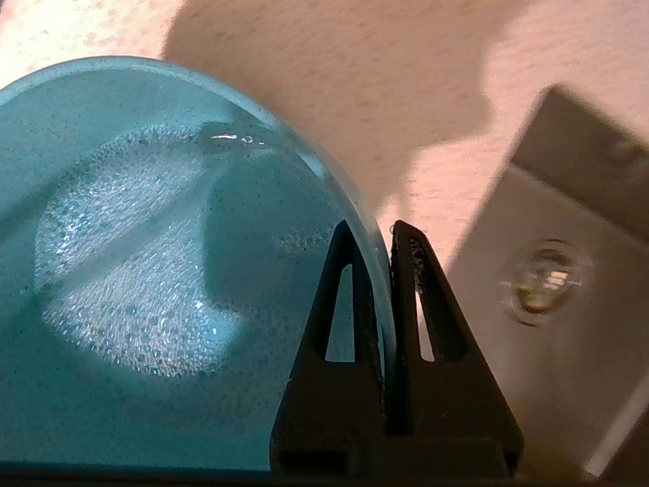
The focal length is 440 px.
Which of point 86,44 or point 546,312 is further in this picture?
point 546,312

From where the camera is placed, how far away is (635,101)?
30.3 centimetres

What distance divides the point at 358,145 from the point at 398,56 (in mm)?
56

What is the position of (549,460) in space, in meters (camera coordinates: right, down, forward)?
(0.343, 0.331, 0.659)

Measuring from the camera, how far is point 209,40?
0.23m

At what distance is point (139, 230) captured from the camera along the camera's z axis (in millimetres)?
186

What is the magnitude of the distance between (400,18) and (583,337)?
0.56 m

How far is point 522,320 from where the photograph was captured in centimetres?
59.9

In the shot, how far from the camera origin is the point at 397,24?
0.835ft

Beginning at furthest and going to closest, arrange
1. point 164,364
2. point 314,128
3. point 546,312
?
point 546,312
point 314,128
point 164,364

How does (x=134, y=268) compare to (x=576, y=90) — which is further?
(x=576, y=90)

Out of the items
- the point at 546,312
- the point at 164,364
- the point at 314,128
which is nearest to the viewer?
the point at 164,364

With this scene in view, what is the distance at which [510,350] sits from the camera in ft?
1.99

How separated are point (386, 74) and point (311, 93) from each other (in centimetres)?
4.7

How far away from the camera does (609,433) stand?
661 millimetres

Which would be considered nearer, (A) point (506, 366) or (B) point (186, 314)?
(B) point (186, 314)

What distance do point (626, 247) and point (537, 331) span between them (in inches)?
6.59

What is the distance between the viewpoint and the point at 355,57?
254mm

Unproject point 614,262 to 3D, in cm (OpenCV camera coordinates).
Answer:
(40.1, 2.6, 59.7)

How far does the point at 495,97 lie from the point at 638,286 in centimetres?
50.2

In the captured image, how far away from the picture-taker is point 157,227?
18.5cm

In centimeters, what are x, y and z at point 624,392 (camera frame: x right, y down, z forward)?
(45.5, 22.6, 65.3)

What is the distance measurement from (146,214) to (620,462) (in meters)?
0.75
